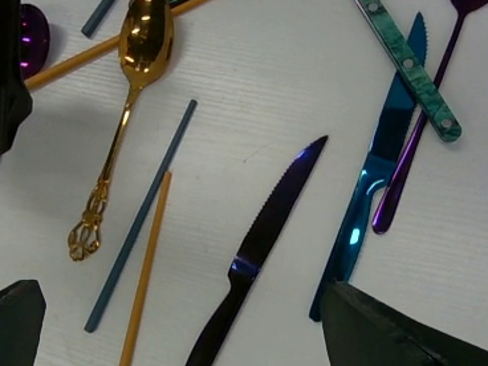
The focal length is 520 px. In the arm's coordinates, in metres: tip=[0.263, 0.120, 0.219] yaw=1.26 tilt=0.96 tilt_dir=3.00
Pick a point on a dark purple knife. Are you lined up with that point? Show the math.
Dark purple knife: pixel (247, 261)
Where the gripper would land if lowered straight down: (259, 274)
Error right in the picture ~ -0.008 m
Error up in the picture ~ 0.009 m
Picture right, in the arm's axes = (cos(yaw), sin(yaw)) = (cos(1.26), sin(1.26)) = (0.306, 0.952)
Picture up, in the arm's axes = (-sin(yaw), cos(yaw)) = (-0.952, 0.306)
Move = error right * picture right + error up * picture up = -0.008 * (0.306, 0.952) + 0.009 * (-0.952, 0.306) = (-0.011, -0.005) m
Target = tip + move = (0.263, 0.120) + (-0.011, -0.005) = (0.252, 0.115) m
Length of the move = sqrt((-0.011)**2 + (-0.005)**2) = 0.012 m
Lined up (within 0.02 m)? 0.012 < 0.02, so yes
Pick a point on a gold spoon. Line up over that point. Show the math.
Gold spoon: pixel (129, 76)
Where the gripper would land if lowered straight down: (259, 274)
Error right in the picture ~ -0.090 m
Error up in the picture ~ 0.144 m
Picture right, in the arm's axes = (cos(yaw), sin(yaw)) = (cos(1.26), sin(1.26)) = (0.306, 0.952)
Picture up, in the arm's axes = (-sin(yaw), cos(yaw)) = (-0.952, 0.306)
Move = error right * picture right + error up * picture up = -0.090 * (0.306, 0.952) + 0.144 * (-0.952, 0.306) = (-0.165, -0.042) m
Target = tip + move = (0.263, 0.120) + (-0.165, -0.042) = (0.098, 0.078) m
Length of the move = sqrt((-0.165)**2 + (-0.042)**2) = 0.170 m
Lined up already (within 0.02 m)? 0.170 >= 0.02, so no
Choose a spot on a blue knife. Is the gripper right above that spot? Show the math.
Blue knife: pixel (358, 206)
Where the gripper would land if lowered straight down: (259, 274)
Error right in the picture ~ 0.066 m
Error up in the picture ~ 0.044 m
Picture right, in the arm's axes = (cos(yaw), sin(yaw)) = (cos(1.26), sin(1.26)) = (0.306, 0.952)
Picture up, in the arm's axes = (-sin(yaw), cos(yaw)) = (-0.952, 0.306)
Move = error right * picture right + error up * picture up = 0.066 * (0.306, 0.952) + 0.044 * (-0.952, 0.306) = (-0.022, 0.076) m
Target = tip + move = (0.263, 0.120) + (-0.022, 0.076) = (0.241, 0.196) m
Length of the move = sqrt((-0.022)**2 + 0.076**2) = 0.079 m
Lined up (within 0.02 m)? 0.079 >= 0.02, so no
